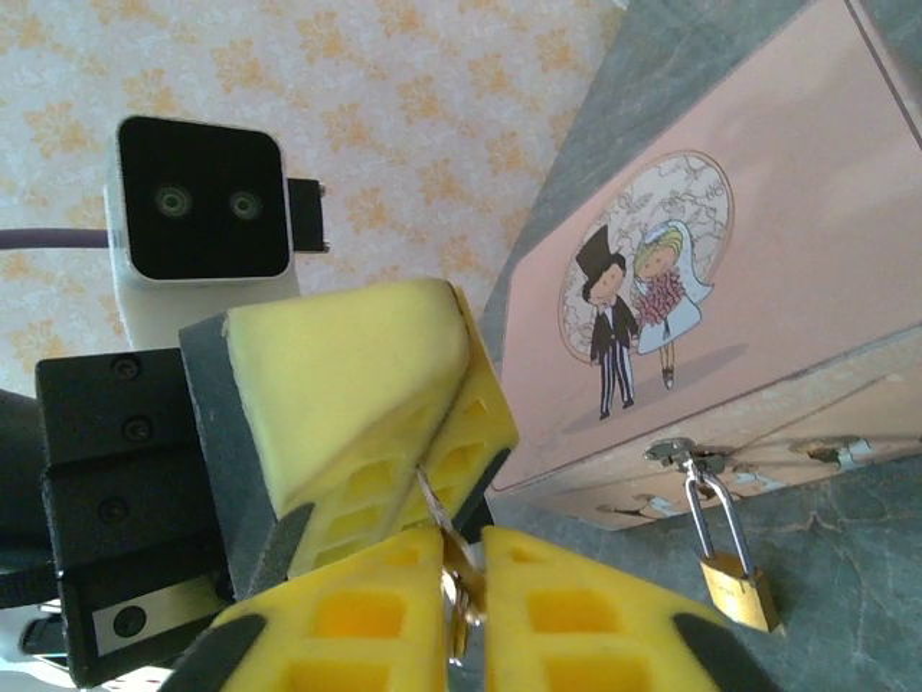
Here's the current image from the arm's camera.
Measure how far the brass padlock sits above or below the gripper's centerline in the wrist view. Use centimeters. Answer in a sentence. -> You need 13 cm down.
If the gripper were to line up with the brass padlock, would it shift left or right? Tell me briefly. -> Confirmed: right.
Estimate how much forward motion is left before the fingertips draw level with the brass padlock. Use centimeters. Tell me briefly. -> Roughly 10 cm ahead of the tips.
